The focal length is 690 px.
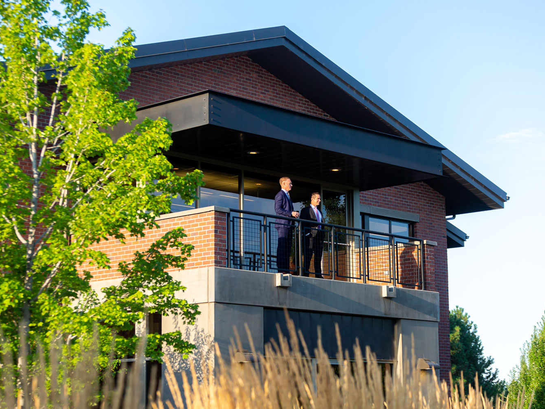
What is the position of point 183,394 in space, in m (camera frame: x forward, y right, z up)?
(10.16, -1.30, -2.77)

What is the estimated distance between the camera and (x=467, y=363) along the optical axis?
49.0 metres

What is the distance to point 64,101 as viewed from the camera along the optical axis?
31.2 feet

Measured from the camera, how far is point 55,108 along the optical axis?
42.4 ft

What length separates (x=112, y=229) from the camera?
8665mm

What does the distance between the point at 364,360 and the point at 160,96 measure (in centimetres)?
659

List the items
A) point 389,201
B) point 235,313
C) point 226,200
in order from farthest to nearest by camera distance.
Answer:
1. point 389,201
2. point 226,200
3. point 235,313

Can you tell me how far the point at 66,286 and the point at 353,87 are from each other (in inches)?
366

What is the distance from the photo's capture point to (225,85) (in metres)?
15.2

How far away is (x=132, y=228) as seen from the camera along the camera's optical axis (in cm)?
893

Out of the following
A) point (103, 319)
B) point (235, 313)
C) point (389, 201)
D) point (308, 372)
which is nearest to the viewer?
point (308, 372)

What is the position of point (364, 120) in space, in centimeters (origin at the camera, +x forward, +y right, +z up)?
(1691, 224, 204)

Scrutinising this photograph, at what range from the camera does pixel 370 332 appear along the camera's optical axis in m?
12.6

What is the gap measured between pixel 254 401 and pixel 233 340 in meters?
6.33

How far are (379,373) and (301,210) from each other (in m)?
8.84

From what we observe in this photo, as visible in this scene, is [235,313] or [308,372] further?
[235,313]

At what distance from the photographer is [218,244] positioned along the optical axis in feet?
34.9

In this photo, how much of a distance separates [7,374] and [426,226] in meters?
13.5

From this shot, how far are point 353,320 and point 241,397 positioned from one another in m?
8.55

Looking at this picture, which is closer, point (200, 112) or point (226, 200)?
point (200, 112)

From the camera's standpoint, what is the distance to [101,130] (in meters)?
12.4

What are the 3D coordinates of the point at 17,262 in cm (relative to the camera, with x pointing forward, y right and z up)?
(854, -312, -71)
